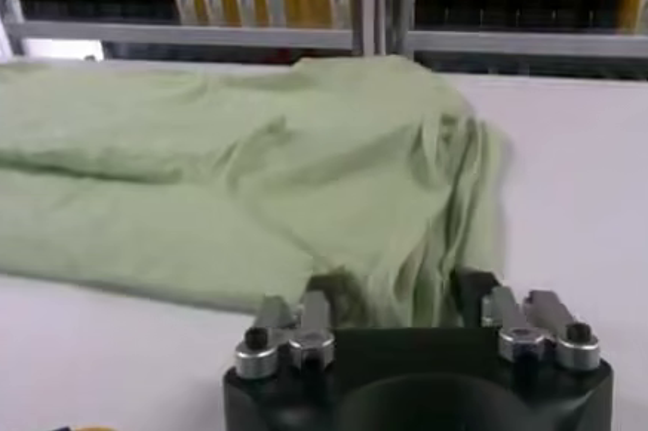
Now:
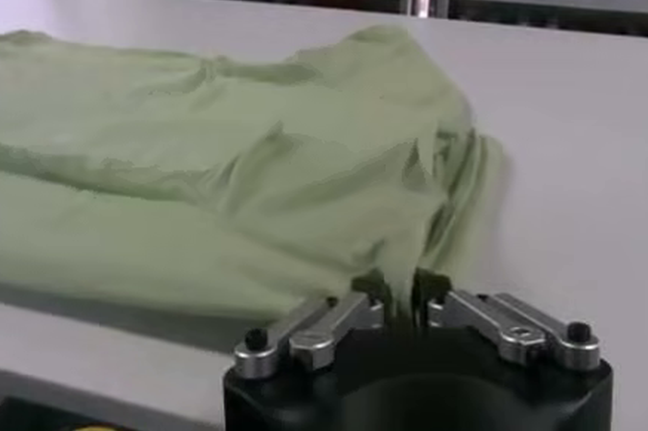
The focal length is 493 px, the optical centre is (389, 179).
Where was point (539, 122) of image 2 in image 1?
[510, 203]
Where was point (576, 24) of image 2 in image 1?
[548, 72]
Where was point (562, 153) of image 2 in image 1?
[547, 253]
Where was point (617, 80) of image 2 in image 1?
[609, 137]
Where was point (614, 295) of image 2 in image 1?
out of view
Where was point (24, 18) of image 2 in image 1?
out of view
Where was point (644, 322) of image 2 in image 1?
out of view
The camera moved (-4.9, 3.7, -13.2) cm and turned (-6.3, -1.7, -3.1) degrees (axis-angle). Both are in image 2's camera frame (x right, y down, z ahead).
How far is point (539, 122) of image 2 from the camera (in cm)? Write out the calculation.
Same point in image 1: (510, 203)
Lens distortion: small
Without the rotation = (510, 203) rotated by (6.3, 1.7, 3.1) degrees = (526, 156)
Parallax in y = 156 - 122 = 34 px
Pixels from centre = 156 - 179 = -23 px
Depth = (focal length · move down - pixels from centre · move ahead) / parallax = (493 · 3.7 - (-23) · (-13.2)) / 34 = (1824.1 - 303.6) / 34 = 1520.5 / 34 = 44.7 cm
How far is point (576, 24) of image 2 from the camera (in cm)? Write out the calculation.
Same point in image 1: (548, 72)
Lens distortion: small
Without the rotation = (548, 72) rotated by (6.3, 1.7, 3.1) degrees = (577, 22)
Parallax in y = 22 - 24 = -2 px, too small to triangulate
Depth by eye ≈ 127.9 cm
